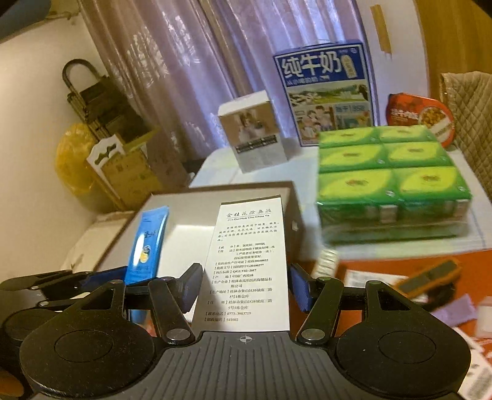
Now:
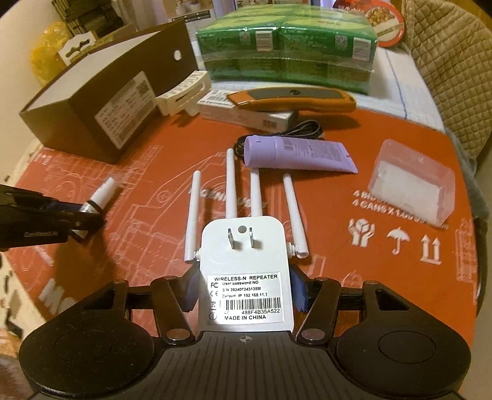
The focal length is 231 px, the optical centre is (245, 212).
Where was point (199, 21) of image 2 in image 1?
[265, 147]
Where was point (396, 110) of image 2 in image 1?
[477, 244]
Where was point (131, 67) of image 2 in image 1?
hidden
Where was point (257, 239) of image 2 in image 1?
out of view
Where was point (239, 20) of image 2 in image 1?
[350, 180]
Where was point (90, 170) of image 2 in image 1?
hidden
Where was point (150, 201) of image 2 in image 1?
hidden
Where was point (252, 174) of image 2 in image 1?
hidden
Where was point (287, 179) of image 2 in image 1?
hidden
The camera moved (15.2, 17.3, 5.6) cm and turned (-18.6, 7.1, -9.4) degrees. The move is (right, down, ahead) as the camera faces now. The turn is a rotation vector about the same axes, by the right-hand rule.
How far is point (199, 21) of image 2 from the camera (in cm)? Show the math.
Match in image 1: (265, 147)
Lens distortion: too large to triangulate
Estimated depth: about 45.5 cm
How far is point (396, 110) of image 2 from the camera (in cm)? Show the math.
Match in image 1: (477, 244)
Lens distortion: too large to triangulate
Estimated depth: about 25.0 cm
